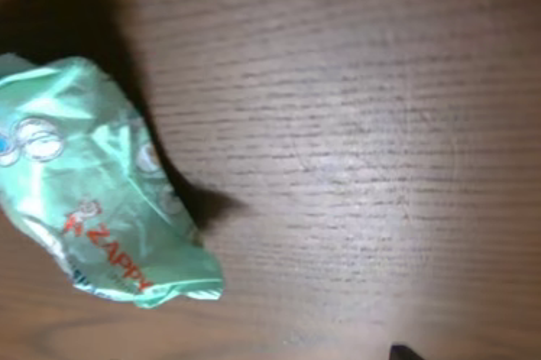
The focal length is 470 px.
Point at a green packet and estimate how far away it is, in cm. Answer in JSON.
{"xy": [54, 132], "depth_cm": 13.5}
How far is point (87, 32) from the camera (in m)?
0.148
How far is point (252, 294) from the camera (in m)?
0.216
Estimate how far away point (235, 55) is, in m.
0.140
